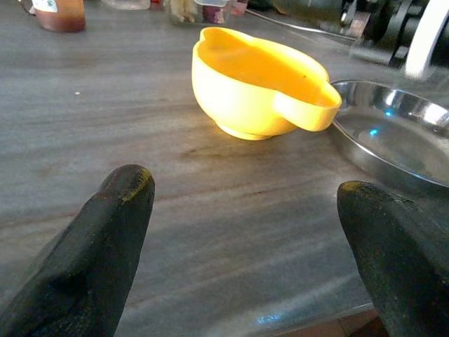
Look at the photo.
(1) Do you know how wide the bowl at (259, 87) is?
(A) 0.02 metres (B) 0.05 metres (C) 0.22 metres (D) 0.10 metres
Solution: D
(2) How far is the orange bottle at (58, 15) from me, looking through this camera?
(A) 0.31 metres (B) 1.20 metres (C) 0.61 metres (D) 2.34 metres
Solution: A
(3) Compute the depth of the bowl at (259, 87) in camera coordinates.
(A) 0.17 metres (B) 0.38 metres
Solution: A
